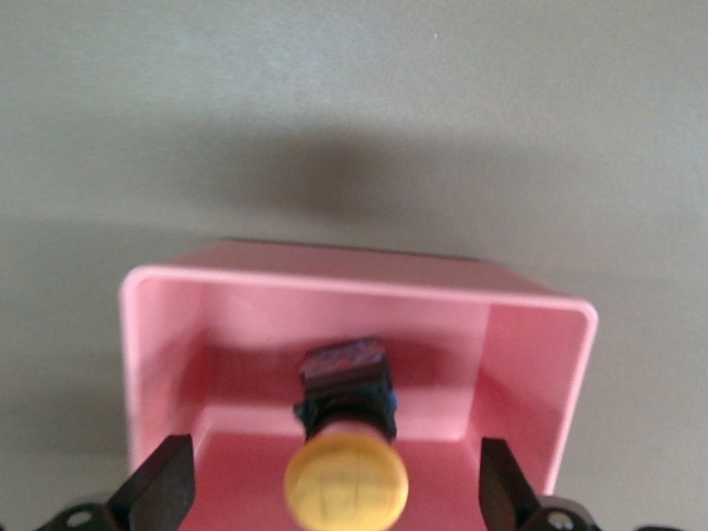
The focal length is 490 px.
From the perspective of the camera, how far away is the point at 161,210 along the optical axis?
0.678 ft

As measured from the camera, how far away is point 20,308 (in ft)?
0.701

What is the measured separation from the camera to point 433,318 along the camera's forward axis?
0.226m

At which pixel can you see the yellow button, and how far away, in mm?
(345, 486), 149 mm

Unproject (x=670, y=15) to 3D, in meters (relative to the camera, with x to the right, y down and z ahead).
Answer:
(0.133, -0.105, 0.200)

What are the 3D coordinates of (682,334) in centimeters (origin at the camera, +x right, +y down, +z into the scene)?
(16.8, 3.6, 24.1)

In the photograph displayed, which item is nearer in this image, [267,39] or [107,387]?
[267,39]

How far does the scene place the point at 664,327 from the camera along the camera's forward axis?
0.784 ft

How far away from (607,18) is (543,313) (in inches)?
4.99

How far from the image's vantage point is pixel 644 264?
22.9 cm

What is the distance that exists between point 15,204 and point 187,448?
0.130m

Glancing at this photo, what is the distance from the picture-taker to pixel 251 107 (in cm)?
19.9

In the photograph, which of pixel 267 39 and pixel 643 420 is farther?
pixel 643 420

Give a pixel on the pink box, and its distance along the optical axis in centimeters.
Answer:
[534,346], 18.6 centimeters

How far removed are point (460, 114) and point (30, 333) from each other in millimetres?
209

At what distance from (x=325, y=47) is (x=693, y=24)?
0.513ft

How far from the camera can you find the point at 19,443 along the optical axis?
230 mm

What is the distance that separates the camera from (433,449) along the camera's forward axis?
23.9 cm

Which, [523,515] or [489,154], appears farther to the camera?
[489,154]
